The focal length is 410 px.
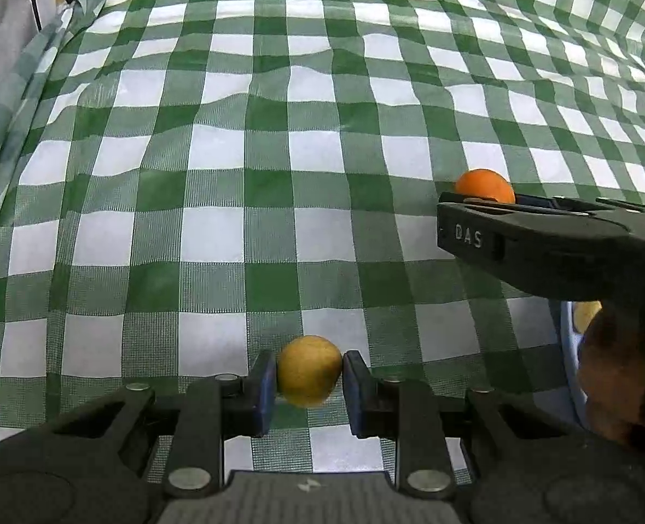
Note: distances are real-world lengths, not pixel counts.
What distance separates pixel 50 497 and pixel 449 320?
0.667ft

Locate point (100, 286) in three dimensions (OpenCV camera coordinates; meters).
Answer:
(-0.114, 0.013, 0.188)

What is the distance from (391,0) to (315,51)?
129mm

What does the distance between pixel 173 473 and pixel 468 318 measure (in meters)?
0.19

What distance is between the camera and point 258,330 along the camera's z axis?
196 mm

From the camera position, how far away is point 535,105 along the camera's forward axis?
0.30 m

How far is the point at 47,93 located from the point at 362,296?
0.912ft

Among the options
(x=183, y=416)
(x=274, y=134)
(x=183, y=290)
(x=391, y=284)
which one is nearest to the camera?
(x=183, y=416)

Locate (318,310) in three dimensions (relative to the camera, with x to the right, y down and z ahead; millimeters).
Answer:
(-2, 25, 206)

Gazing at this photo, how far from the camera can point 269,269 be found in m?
0.21

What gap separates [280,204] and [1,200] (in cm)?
17.9

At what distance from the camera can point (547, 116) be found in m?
0.30

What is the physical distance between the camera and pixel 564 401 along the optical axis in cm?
19.7

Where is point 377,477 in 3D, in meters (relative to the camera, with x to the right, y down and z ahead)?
(0.009, 0.036, 0.062)

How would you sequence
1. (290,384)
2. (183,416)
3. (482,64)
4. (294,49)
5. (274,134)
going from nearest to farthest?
(183,416) → (290,384) → (274,134) → (294,49) → (482,64)

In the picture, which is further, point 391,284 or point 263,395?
point 391,284

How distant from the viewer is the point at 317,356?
140 millimetres

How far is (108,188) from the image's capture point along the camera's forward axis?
211 mm

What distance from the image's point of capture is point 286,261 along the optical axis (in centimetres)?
21.5

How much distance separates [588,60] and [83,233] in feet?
1.69

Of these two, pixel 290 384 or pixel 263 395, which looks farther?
pixel 290 384

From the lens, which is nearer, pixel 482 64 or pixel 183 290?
pixel 183 290

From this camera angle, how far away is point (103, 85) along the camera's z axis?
0.24m
